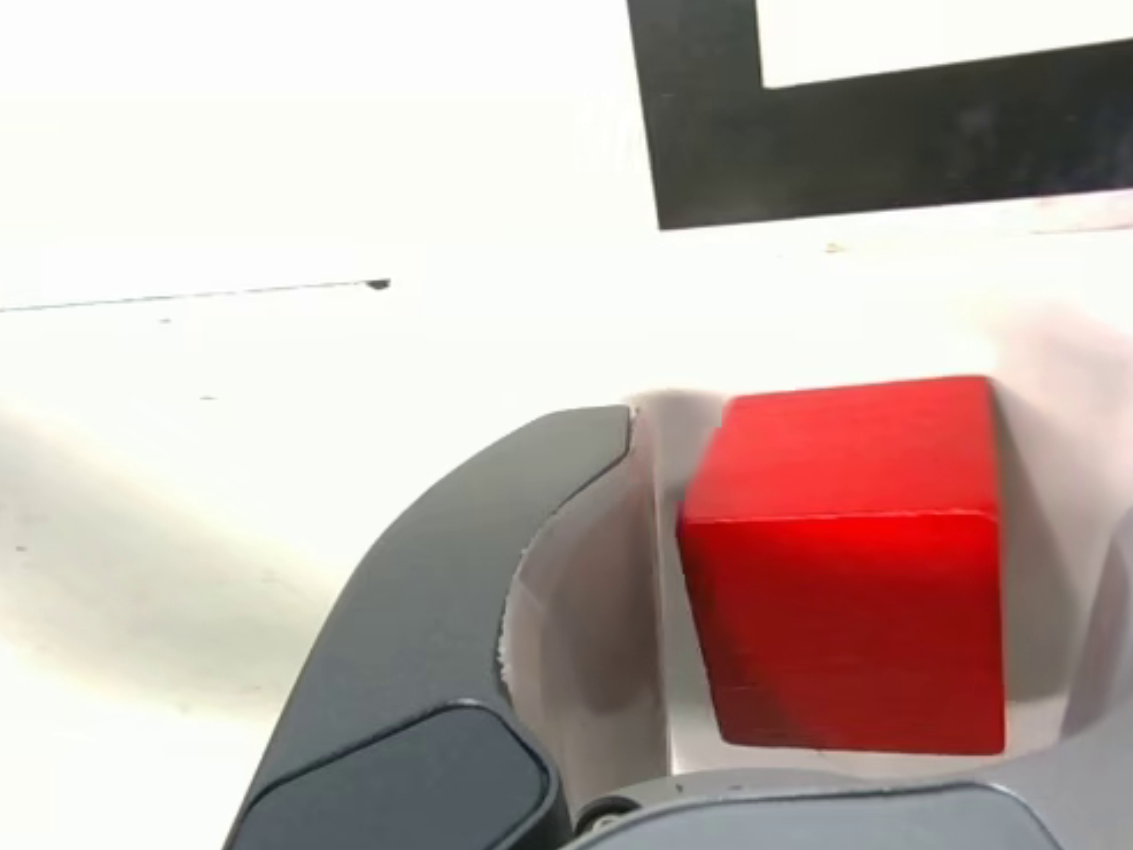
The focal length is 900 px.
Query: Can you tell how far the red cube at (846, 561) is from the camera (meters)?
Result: 0.11m
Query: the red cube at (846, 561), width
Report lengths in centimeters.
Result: 4cm
